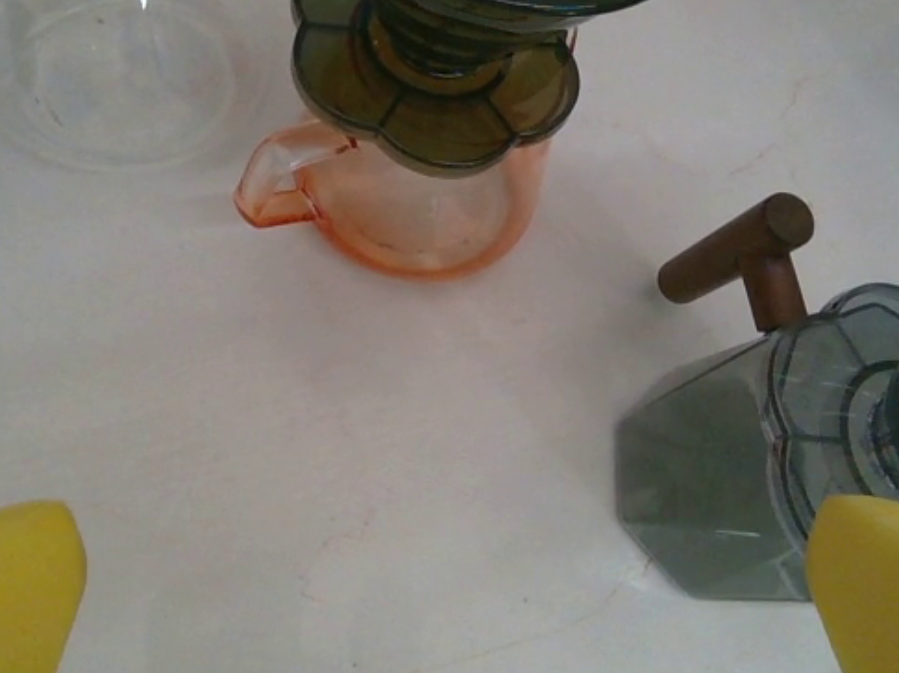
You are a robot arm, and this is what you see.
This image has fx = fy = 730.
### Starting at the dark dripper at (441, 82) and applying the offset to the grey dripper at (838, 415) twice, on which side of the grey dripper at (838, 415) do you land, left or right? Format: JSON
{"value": "right"}

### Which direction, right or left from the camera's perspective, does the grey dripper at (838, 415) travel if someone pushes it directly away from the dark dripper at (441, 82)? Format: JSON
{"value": "right"}

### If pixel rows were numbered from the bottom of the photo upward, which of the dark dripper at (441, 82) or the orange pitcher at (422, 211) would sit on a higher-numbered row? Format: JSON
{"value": "the dark dripper"}

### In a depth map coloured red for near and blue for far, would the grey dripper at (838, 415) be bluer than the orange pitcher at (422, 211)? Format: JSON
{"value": "no"}

